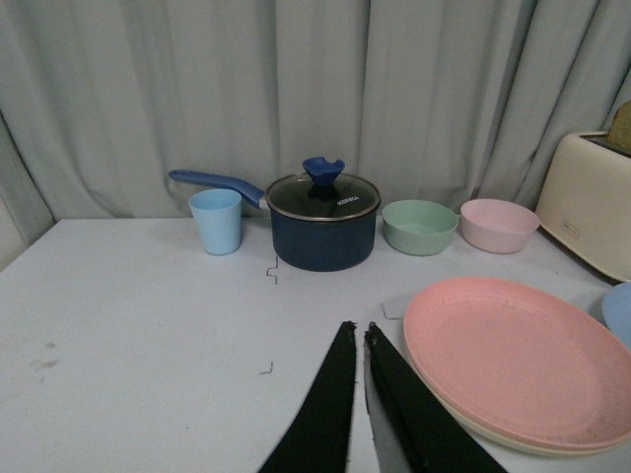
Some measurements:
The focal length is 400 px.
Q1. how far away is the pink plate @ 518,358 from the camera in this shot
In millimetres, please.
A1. roughly 420 millimetres

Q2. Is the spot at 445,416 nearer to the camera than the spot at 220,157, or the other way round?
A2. the spot at 445,416

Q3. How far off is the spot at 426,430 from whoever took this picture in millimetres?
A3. roughly 65 millimetres

